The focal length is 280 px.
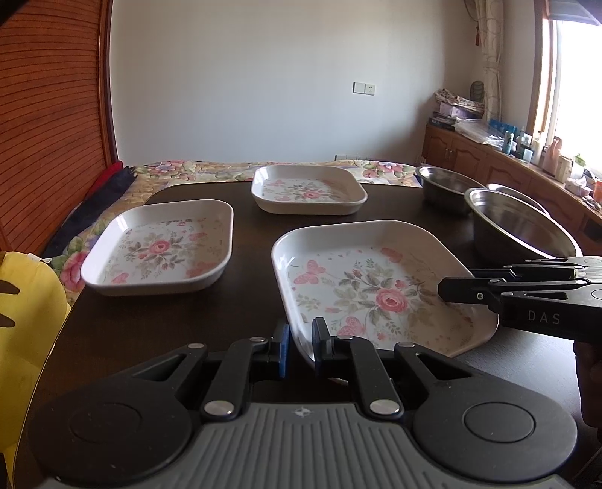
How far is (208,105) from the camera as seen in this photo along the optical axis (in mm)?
1680

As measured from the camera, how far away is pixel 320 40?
4.944 ft

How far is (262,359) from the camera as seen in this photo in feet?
0.308

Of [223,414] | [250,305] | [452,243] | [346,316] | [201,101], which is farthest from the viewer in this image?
[201,101]

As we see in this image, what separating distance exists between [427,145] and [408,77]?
0.581 metres

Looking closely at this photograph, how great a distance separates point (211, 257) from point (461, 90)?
2527mm

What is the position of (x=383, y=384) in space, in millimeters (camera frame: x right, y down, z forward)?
(21, 32, 68)

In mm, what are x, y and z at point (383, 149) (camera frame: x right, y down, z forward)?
(620, -911, 2056)

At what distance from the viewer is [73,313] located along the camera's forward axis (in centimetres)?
18.2

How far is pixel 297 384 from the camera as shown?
15.7 centimetres

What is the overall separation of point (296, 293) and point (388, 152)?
2.200 metres

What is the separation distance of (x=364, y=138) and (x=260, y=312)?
2.103 metres

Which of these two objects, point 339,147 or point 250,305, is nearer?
point 250,305

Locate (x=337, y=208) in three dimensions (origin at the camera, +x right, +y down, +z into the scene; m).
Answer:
(0.039, -0.066, 0.335)

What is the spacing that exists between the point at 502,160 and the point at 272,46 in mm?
1643

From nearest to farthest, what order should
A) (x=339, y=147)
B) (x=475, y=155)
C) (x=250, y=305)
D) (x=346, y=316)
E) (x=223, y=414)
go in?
(x=223, y=414) → (x=346, y=316) → (x=250, y=305) → (x=475, y=155) → (x=339, y=147)

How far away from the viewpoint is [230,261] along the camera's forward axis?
256 millimetres

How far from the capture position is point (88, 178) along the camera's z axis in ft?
2.605

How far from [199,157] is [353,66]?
1323 millimetres

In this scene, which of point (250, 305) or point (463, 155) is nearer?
point (250, 305)

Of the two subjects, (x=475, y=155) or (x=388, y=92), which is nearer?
(x=475, y=155)

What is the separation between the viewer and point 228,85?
1618mm

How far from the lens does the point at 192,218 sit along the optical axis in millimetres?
314
